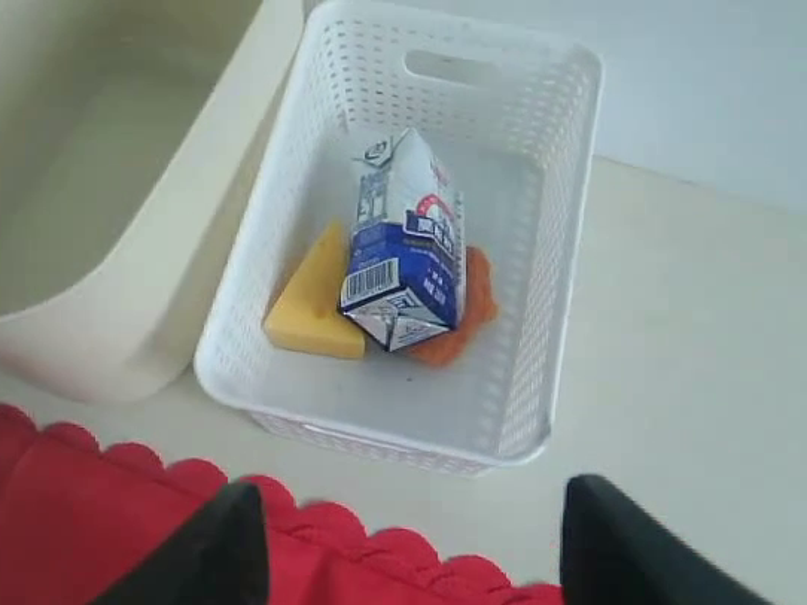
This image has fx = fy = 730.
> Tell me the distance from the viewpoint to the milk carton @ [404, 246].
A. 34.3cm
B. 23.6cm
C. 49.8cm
A.
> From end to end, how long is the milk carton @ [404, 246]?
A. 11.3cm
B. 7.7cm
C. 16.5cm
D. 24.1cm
A.
